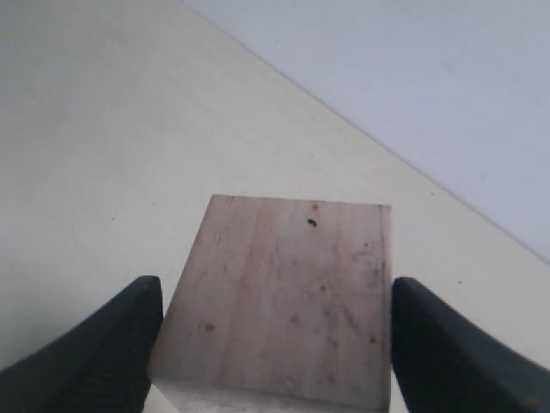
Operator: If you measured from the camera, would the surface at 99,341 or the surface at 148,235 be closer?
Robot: surface at 99,341
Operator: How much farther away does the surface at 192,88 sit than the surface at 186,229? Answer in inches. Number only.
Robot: 3.2
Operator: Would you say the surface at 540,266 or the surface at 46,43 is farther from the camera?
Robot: surface at 46,43
